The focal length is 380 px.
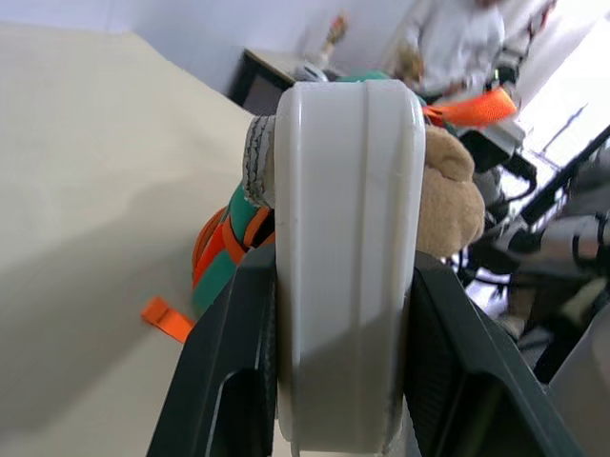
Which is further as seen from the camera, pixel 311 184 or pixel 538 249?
pixel 538 249

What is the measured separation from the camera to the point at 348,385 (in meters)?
0.074

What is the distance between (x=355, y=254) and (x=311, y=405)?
0.032 metres

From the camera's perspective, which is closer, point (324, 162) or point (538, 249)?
point (324, 162)

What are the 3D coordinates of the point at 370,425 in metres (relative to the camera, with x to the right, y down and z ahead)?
(0.014, 0.040, 0.076)

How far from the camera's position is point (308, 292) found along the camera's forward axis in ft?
0.229

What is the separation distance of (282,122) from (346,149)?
0.013 metres

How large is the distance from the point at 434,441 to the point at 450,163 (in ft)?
0.460

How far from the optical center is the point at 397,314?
7.0 centimetres

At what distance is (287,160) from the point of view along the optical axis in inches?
2.77

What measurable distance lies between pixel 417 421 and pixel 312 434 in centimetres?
2.3

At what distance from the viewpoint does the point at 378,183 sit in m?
0.069

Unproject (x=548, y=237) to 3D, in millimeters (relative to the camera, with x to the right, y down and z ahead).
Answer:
(291, 9, 443)

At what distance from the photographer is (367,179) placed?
2.71 inches

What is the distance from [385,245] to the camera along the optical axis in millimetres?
68

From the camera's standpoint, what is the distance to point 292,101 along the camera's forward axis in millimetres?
72

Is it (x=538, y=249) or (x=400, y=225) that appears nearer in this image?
(x=400, y=225)

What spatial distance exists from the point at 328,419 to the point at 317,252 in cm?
3.5

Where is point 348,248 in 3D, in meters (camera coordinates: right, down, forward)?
(0.008, 0.004, 0.069)

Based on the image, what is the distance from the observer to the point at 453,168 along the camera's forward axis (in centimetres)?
17.6

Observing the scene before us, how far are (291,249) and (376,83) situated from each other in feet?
0.118
